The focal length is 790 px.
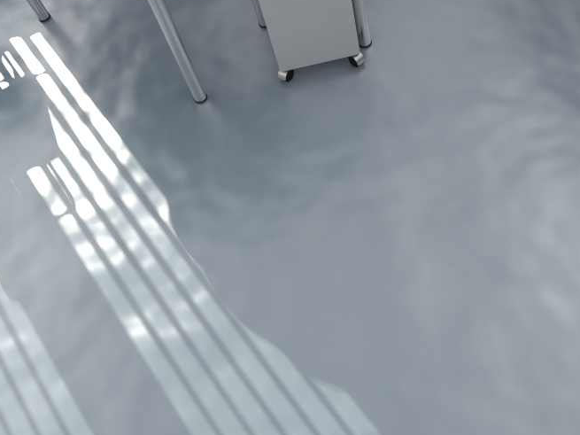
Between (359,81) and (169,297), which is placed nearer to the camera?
(169,297)

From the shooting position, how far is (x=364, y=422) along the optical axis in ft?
8.76

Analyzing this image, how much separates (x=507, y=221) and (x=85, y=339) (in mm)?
1649

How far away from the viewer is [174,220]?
3.19 meters

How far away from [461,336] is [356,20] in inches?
54.6

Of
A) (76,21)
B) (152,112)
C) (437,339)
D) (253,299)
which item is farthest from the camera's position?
(76,21)

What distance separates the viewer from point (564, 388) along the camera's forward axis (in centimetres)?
261

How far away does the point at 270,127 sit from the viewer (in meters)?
3.32

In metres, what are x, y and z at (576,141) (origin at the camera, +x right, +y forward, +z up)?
(1.10, 3.03, 0.29)

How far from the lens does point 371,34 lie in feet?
11.3

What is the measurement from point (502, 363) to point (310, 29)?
4.87ft

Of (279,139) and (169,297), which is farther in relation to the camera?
(279,139)

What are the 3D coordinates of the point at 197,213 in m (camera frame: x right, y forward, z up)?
(-0.38, 3.18, 0.02)

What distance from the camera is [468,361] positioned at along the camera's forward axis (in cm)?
270

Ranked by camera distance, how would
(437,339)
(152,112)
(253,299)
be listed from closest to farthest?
(437,339) < (253,299) < (152,112)

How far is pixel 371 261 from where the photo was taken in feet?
9.65

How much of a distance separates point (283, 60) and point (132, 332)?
4.19 feet

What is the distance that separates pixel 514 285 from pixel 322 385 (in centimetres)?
76

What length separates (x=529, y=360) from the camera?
8.76ft

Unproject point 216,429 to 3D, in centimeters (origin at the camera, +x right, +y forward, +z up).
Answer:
(-26, 275, -73)

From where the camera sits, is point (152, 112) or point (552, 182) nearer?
point (552, 182)

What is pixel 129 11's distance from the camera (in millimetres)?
3803

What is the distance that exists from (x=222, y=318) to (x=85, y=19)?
5.87 ft
